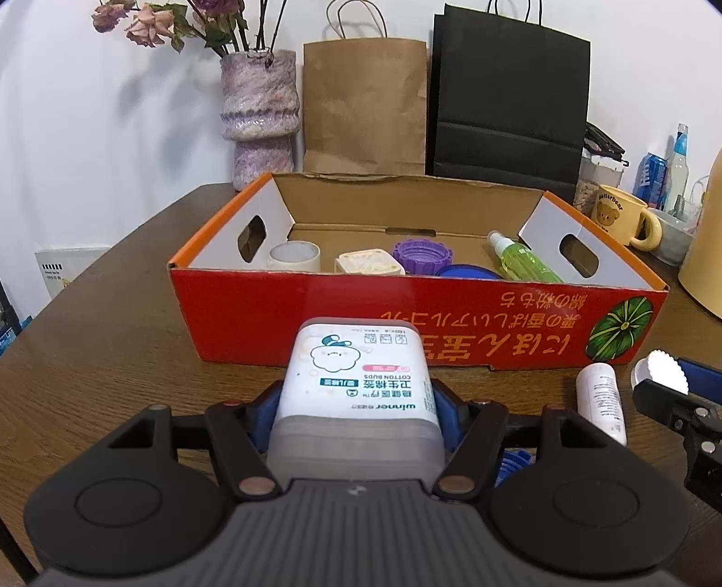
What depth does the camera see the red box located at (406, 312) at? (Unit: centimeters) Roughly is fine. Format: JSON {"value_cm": 18}
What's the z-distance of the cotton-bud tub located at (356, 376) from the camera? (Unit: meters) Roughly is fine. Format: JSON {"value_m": 0.13}
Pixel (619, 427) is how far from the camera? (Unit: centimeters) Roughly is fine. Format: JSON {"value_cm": 13}
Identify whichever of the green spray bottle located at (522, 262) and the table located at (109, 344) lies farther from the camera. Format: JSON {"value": "green spray bottle"}
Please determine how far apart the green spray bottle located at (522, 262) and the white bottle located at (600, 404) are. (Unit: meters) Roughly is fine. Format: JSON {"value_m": 0.17}
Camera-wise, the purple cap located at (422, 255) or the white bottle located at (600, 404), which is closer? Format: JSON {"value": "white bottle"}
